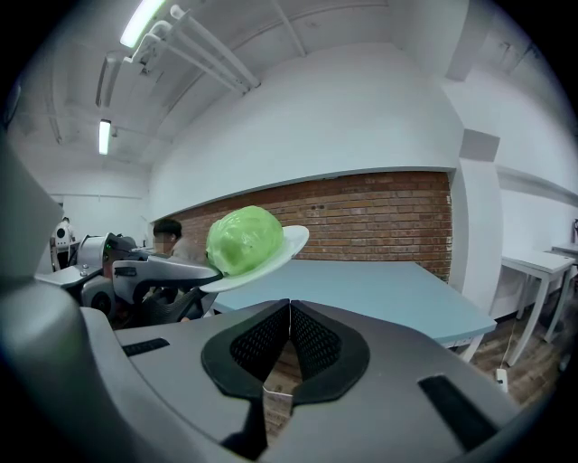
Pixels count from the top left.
Query: Which is nearest the camera out of the surface at <274, 190> and the surface at <327, 241>?
Result: The surface at <327, 241>.
Query: Which is nearest the camera out of the surface at <250, 172> and the surface at <294, 340>?
Result: The surface at <294, 340>.
Query: Which is nearest the camera out of the surface at <313, 250> and the surface at <223, 191>?
Result: The surface at <313, 250>.
Query: Compute the depth of the surface at <276, 187> in camera coordinates. (in inches)
Result: 48.5 inches.
